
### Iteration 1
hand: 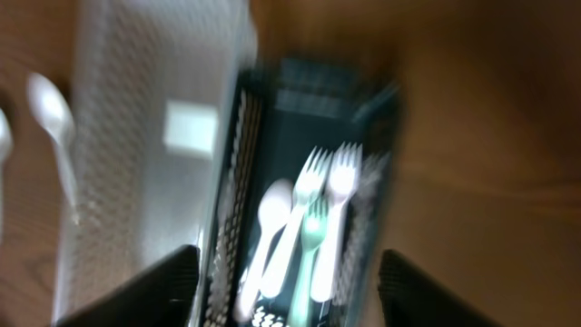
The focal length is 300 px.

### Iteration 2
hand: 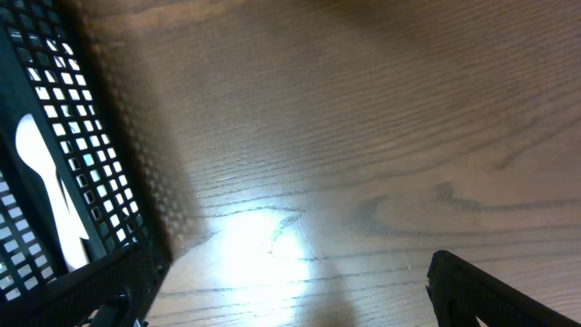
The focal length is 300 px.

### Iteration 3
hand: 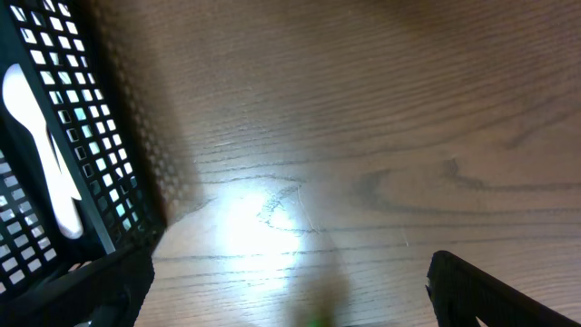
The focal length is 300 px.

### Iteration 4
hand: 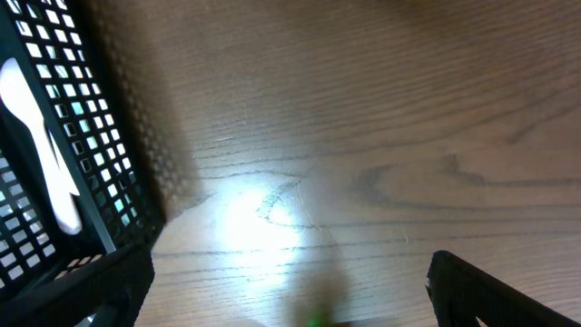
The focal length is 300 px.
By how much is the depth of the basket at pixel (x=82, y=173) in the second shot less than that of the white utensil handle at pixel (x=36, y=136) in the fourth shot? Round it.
5 centimeters
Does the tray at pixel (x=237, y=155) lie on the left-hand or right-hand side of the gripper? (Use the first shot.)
Left
